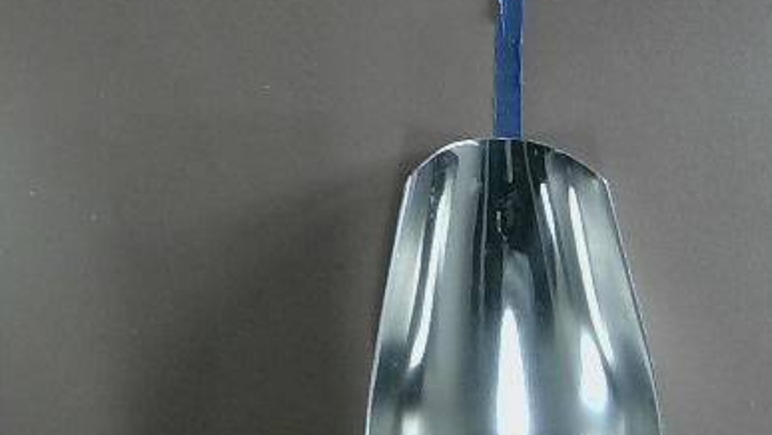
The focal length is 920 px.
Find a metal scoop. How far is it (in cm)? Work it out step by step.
Location: (513, 358)
Opposite edges: (376, 357), (649, 357)
Apparent size = 649 - 376 = 273 px
Physical size ≈ 9.4 cm
Depth = focal length * physical size / apparent size = 920 * 9.4 / 273 = 31.7 cm
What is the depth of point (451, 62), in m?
0.343
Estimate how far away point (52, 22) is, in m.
0.354
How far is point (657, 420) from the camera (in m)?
0.312
